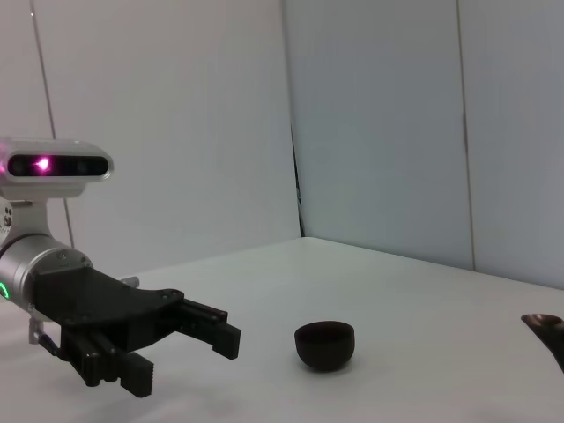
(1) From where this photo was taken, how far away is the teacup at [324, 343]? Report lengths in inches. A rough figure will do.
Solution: 17in or so.
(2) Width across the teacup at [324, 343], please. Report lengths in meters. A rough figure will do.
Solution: I'd say 0.05m.
